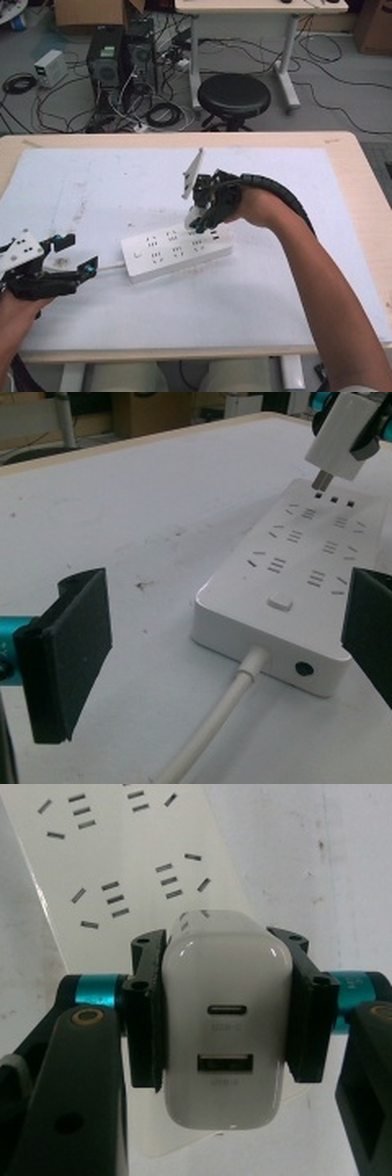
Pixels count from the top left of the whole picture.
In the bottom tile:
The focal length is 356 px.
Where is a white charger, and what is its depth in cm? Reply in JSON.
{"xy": [224, 1021], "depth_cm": 8.9}
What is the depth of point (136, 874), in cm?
15.8
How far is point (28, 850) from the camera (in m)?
0.153
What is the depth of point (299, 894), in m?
0.198
